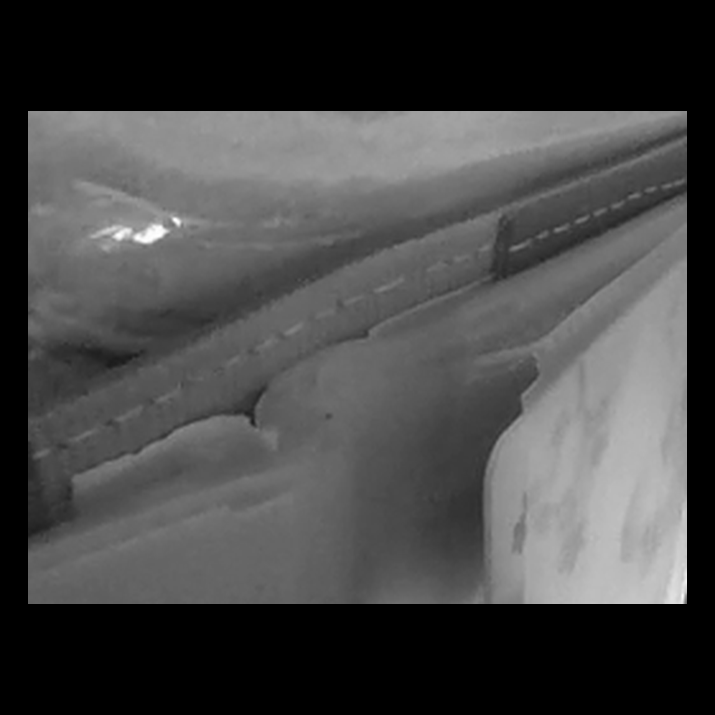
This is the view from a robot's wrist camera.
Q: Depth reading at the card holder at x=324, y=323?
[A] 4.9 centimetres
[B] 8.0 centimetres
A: B
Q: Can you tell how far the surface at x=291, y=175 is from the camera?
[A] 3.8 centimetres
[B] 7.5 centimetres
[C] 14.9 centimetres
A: B
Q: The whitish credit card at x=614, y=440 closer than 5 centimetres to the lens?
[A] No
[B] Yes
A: A
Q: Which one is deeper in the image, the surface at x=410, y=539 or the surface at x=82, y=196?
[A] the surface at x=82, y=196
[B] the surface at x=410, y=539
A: B
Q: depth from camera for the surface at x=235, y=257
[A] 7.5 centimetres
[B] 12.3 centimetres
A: A
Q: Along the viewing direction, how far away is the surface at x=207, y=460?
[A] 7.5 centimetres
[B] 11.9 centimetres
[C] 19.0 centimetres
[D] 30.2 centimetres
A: A
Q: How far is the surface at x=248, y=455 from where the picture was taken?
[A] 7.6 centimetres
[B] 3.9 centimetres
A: A
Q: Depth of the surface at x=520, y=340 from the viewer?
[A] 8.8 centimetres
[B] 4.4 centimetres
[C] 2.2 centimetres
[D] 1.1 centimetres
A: A
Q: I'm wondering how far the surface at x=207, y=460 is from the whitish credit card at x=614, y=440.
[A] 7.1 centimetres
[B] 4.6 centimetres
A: B
